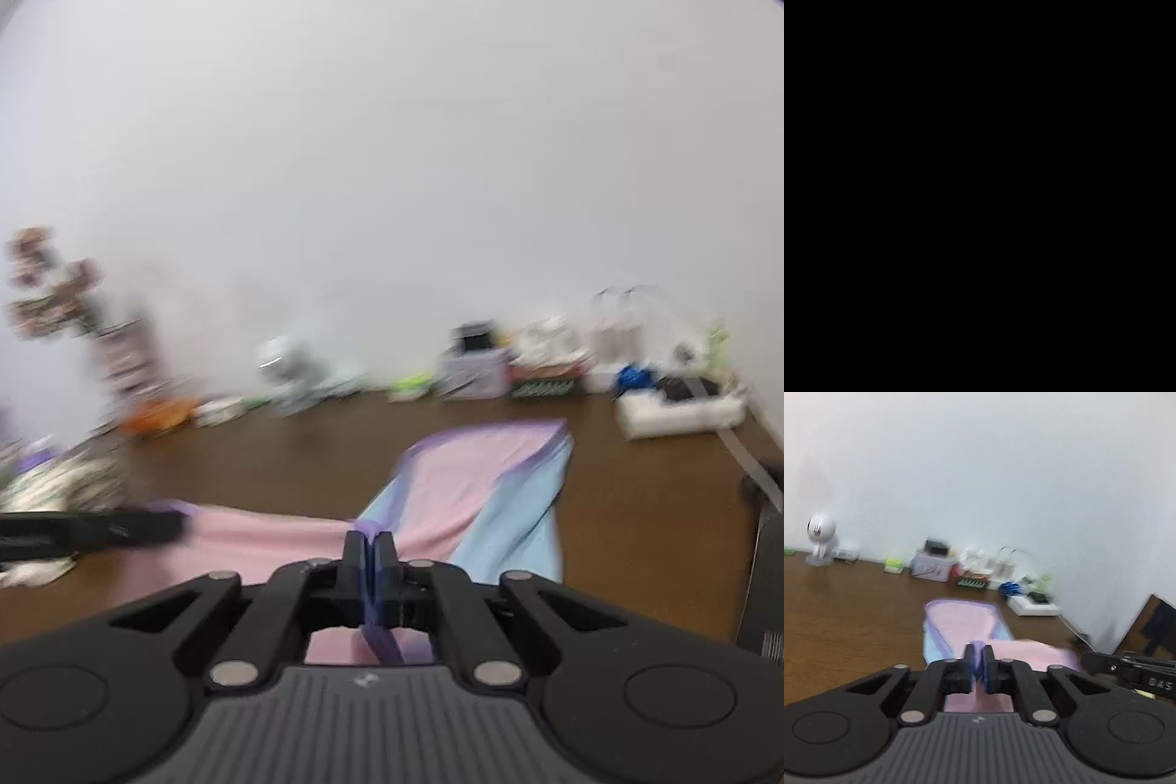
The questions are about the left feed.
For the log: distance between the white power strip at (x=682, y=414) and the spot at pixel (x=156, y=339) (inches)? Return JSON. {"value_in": 41.6}
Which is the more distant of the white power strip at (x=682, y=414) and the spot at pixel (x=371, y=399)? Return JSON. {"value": "spot at pixel (x=371, y=399)"}
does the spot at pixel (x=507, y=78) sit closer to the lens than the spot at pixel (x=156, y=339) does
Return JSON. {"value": true}
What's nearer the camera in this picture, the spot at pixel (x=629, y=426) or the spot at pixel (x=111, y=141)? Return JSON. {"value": "spot at pixel (x=629, y=426)"}
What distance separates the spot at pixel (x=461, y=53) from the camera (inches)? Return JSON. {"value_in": 20.3}
